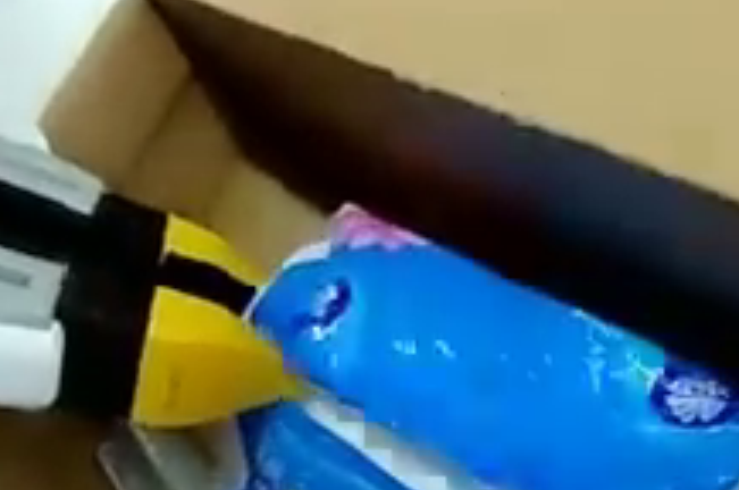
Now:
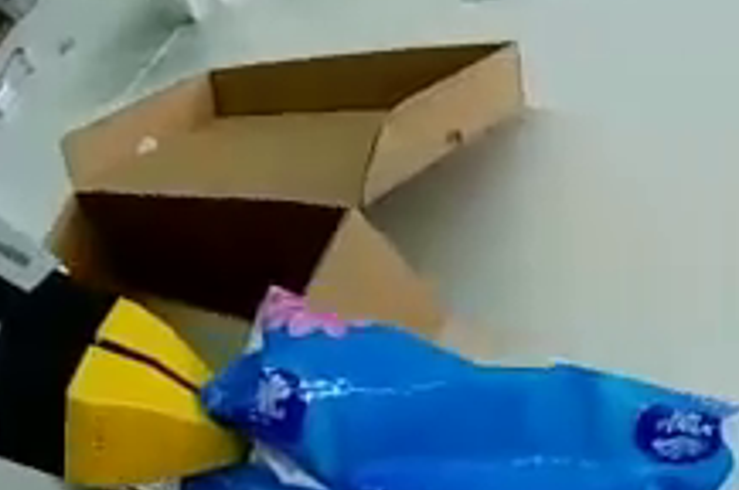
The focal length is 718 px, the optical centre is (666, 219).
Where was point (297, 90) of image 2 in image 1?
out of view
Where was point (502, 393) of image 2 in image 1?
moved
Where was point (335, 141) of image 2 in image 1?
out of view
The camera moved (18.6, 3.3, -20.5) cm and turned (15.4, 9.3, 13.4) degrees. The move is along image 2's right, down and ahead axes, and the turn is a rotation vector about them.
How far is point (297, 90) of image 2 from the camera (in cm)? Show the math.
Same point in image 1: out of view, so can't triangulate
Depth ≈ 46.0 cm
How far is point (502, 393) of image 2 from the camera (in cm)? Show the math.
Same point in image 1: it moved, so can't triangulate
Depth ≈ 13.3 cm
